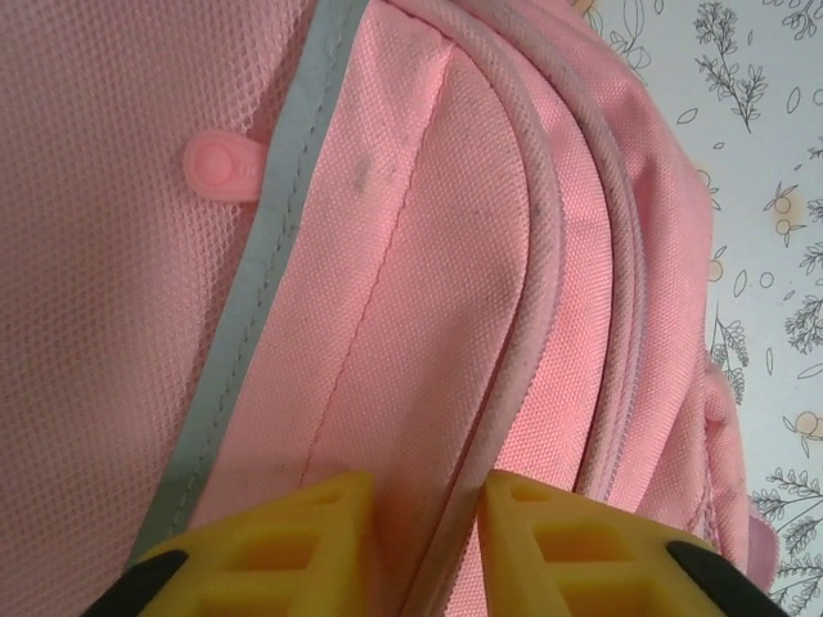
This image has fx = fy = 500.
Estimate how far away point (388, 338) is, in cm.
9.0
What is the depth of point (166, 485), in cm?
8.9
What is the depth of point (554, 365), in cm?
9.7
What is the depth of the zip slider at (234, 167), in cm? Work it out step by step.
Physical size ~ 1.3 cm
Endpoints: (184, 160), (263, 172)
Size in pixels = sqrt((263 - 184)**2 + (172 - 160)**2) = 80 px
Distance from the camera = focal length * physical size / size in pixels = 500 * 1.3 / 80 = 8.1 cm
